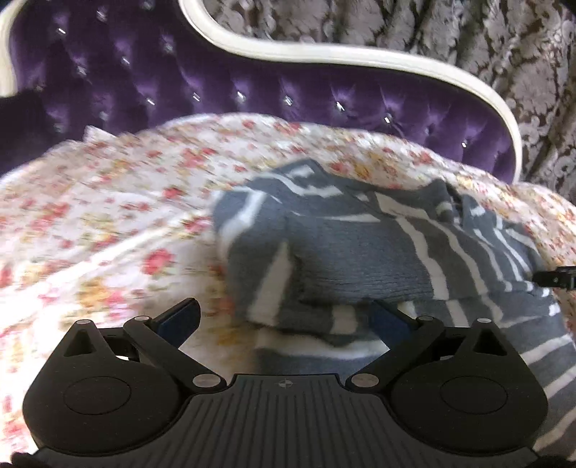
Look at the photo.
Depth reading at the spot at pixel <479, 283>? Use a full sentence. Along the camera's viewing axis, the spot at pixel <479, 283> is 6.5 inches out.
For the spot at pixel <108, 420> and the floral bedspread located at <108, 216>, which is farther from the camera? Use a full sentence. Of the spot at pixel <108, 420> and the floral bedspread located at <108, 216>, the one with the larger depth is the floral bedspread located at <108, 216>.
Determine the distance from the spot at pixel <488, 206> to the spot at pixel <311, 90>. Use a full sentence. The distance separating the spot at pixel <488, 206> and the spot at pixel <311, 90> is roughly 14.2 inches.
